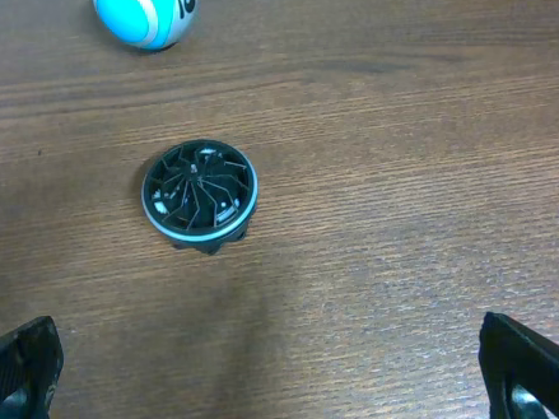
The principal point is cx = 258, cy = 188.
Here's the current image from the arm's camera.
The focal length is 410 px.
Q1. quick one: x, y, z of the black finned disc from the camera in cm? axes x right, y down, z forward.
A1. (-2.6, 0.4, 18.4)

